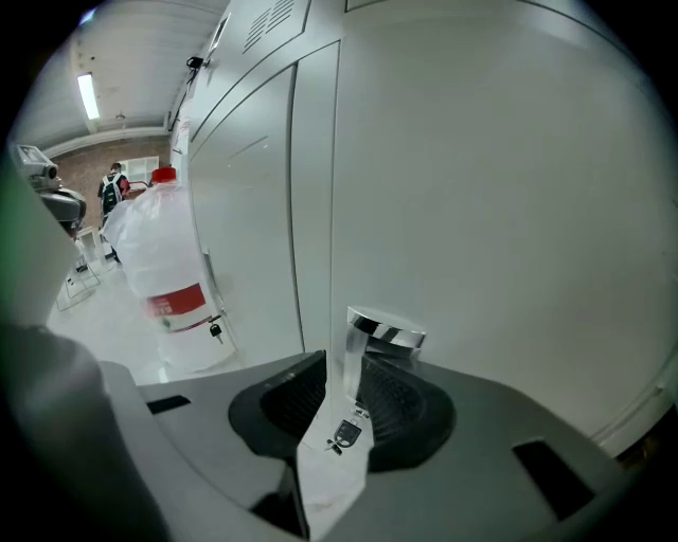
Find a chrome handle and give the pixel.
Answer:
[384,327]

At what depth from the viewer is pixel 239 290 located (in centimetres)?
17.9

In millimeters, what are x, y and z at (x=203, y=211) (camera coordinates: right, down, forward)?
(-198, -93, 181)

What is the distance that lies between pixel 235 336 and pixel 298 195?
0.307m

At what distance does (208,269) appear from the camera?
0.233 meters

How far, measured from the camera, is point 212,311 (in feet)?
1.052

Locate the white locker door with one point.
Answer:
(498,213)

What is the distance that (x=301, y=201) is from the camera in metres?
0.113

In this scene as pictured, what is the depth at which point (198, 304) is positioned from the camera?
29.2cm

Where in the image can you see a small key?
(349, 433)

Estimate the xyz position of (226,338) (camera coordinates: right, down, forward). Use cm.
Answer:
(-29.6, 16.3, 34.6)

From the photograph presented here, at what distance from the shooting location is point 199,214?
194 mm

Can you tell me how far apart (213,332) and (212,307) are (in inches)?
3.60

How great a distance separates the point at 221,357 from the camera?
35.6 cm

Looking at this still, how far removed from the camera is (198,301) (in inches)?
11.48
